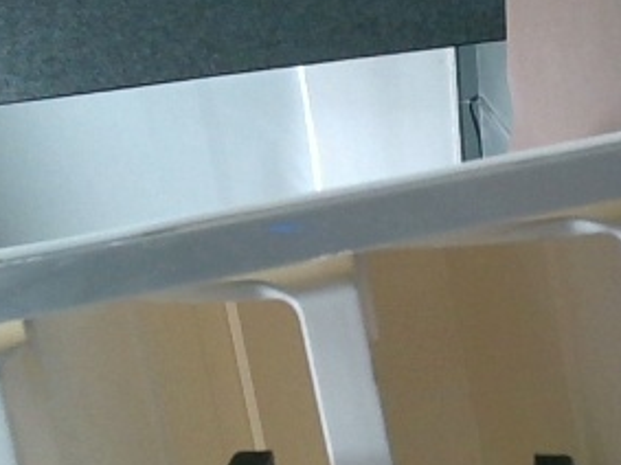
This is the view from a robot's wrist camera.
Input: Find the depth of the point at x=55, y=257. Measure in cm. Tell me briefly.
Output: 16.2 centimeters from the camera.
Input: Find out if the point at x=170, y=251 is farther than 7 centimeters from the camera
Output: Yep
Input: Distance of the point at x=444, y=187 from the lens (cm)? Tell me briefly.
Output: About 15.7 centimeters from the camera.
Input: What distance is the point at x=551, y=156 from the camera at (cm)? Tell me briefly.
Output: 15.7 centimeters from the camera.
Input: Distance from the point at x=444, y=187 to the point at x=55, y=257 (cm)? Tell me briefly.
Output: It comes to 7.1 centimeters.
Input: How far back from the lens is the point at x=271, y=279 (cm)? Tell me briefly.
Output: It's about 16.5 centimeters away.
Input: Tell me which of the point at x=529, y=398 and the point at x=380, y=422 is more distant from the lens. Tell me briefly.
Output: the point at x=529, y=398
